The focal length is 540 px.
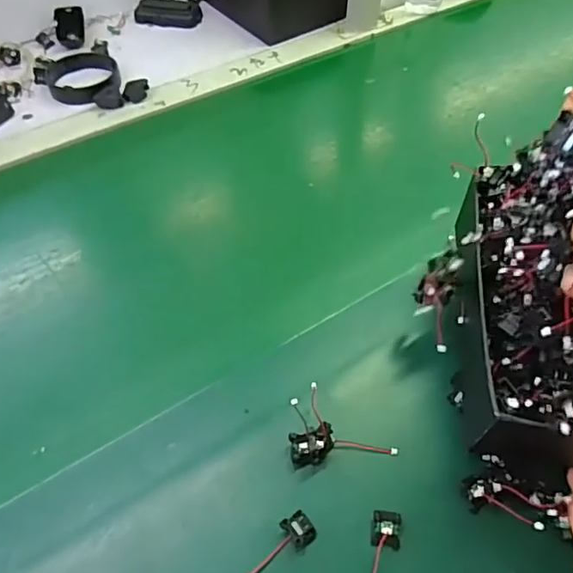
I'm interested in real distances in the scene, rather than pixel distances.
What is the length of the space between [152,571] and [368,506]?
169 millimetres

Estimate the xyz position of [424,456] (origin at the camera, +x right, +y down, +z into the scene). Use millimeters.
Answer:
(113, 138, 446)

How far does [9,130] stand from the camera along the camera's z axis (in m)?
0.703

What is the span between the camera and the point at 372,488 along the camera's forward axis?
1.430ft

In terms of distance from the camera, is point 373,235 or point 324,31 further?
point 373,235

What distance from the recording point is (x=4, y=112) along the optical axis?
2.307 feet

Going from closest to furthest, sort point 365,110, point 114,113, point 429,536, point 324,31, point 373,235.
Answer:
point 429,536 < point 114,113 < point 324,31 < point 365,110 < point 373,235

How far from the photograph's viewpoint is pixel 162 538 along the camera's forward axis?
1.371 feet

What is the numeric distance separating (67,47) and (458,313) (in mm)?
713

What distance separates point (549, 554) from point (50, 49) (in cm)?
88.1

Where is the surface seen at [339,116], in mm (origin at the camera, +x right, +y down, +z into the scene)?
(98, -311, 981)

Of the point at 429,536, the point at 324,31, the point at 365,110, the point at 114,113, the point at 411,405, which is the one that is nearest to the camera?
the point at 429,536

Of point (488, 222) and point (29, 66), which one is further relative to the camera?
point (29, 66)

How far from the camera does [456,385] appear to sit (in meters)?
0.476

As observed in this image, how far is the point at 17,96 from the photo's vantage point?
73.5 centimetres

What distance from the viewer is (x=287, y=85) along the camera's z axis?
3.000 ft

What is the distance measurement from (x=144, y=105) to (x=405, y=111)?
55.6 centimetres

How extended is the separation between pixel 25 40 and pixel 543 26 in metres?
1.377

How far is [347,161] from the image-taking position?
1.047 meters

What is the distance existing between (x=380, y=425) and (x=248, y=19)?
2.146ft

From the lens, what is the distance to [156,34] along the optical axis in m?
0.866

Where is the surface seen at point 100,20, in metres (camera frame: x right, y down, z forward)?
(-0.300, -0.431, 0.865)

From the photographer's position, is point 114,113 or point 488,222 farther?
point 114,113
